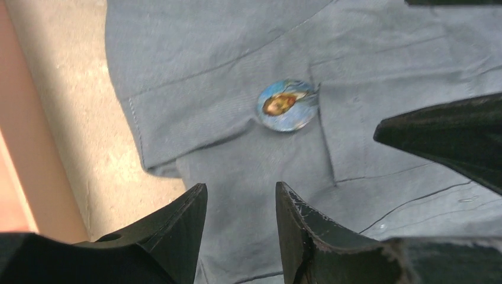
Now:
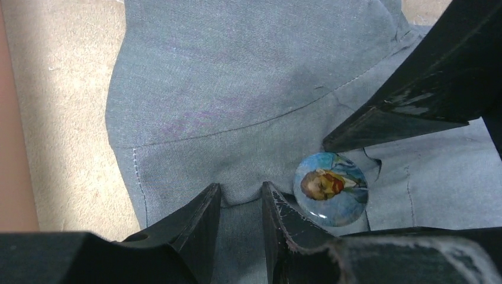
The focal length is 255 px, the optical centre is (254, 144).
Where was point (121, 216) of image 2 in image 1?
[129, 173]
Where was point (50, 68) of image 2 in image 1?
[56, 65]
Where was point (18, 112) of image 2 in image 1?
[40, 102]
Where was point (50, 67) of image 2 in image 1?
[56, 65]
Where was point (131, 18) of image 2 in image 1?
[110, 16]
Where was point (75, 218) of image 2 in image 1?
[95, 178]
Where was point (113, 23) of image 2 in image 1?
[98, 22]
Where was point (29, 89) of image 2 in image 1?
[45, 84]
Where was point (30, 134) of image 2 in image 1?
[52, 119]
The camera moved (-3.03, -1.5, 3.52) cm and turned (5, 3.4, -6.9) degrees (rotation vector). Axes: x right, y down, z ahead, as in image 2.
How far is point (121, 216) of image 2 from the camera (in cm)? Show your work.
Same point in image 1: (129, 173)
Lens distortion: small
Without the rotation = (129, 173) rotated by (-5, -3.4, 6.9) degrees = (104, 180)
Parallax in y = 180 - 216 = -36 px
Pixels from centre = 180 - 144 = 36 px
Depth = (focal length * move down - pixels from centre * move ahead) / parallax = (255 * (-1.5) - 36 * 3.52) / (-36) = (-382.5 - 126.72) / (-36) = -509.22 / (-36) = 14.1 cm
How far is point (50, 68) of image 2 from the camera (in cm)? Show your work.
Same point in image 1: (56, 65)
Lens distortion: small
Without the rotation = (56, 65) rotated by (-5, -3.4, 6.9) degrees = (47, 61)
Parallax in y = 61 - 68 = -7 px, too small to triangulate
Estimated depth ~ 13.5 cm
